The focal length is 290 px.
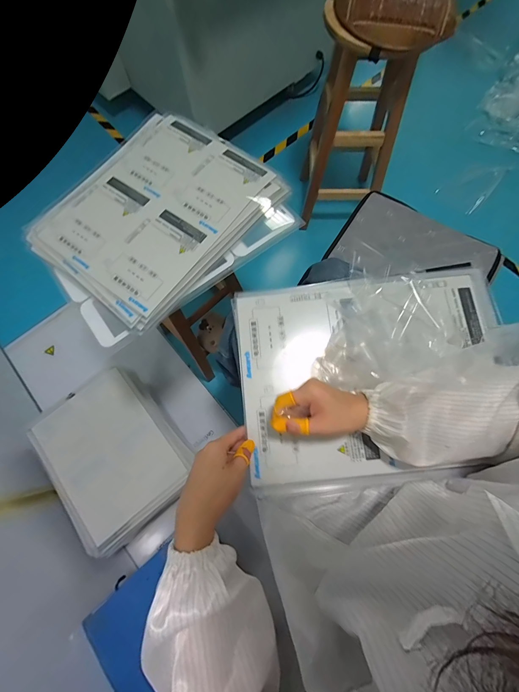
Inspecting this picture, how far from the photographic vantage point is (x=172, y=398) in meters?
1.038

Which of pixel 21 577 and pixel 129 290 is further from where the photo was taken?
pixel 21 577

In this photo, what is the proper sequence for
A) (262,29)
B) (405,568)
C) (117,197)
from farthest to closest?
(262,29)
(117,197)
(405,568)

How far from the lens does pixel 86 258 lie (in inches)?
19.87

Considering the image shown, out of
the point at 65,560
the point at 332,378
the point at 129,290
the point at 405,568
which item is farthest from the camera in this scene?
the point at 65,560

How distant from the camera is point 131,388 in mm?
862

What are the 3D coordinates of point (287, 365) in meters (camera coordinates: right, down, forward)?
(0.042, 0.029, 0.435)

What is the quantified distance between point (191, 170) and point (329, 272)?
33.7 cm

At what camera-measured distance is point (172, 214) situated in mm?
528

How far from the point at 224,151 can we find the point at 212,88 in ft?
3.148

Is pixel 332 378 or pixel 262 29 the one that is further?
pixel 262 29

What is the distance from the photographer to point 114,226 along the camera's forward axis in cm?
52.1

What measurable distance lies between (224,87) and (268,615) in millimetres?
1669

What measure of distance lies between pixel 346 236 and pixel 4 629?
106.4 cm

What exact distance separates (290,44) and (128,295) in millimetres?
1420

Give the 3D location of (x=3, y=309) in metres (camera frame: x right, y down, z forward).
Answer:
(-1.104, -0.158, 1.248)

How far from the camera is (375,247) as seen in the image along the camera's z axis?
679 millimetres

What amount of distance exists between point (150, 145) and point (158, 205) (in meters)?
0.149

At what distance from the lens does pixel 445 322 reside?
1.445ft

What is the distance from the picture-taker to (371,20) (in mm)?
671

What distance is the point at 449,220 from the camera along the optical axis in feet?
5.588

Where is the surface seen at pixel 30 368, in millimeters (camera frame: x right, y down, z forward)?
(-898, 89, 1135)
